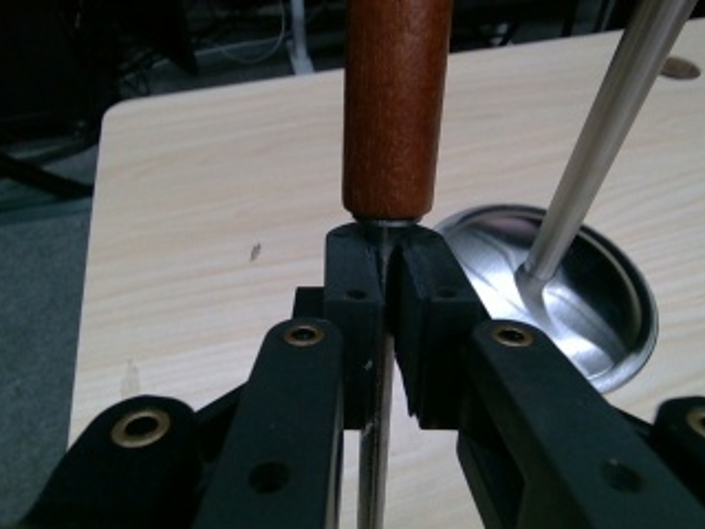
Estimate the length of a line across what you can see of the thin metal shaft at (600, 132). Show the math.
True size ≈ 1.7 cm
Endpoints: (584, 124), (620, 142)
Size in the image = √((620 − 584)² + (142 − 124)²) = 40 px
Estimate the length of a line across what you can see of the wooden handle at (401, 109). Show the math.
True size ≈ 1.8 cm
Endpoints: (347, 108), (439, 111)
Size in the image = √((439 − 347)² + (111 − 108)²) = 92 px
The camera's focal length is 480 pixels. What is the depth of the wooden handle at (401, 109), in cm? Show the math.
Depth = focal length × true size / size in the image = 480 × 1.8 / 92 = 9.4 cm
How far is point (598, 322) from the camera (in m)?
0.28
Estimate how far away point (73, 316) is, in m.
1.06
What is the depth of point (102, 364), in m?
0.27
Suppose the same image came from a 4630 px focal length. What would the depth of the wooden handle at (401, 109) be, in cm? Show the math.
Depth = focal length × true size / size in the image = 4630 × 1.8 / 92 = 90.6 cm
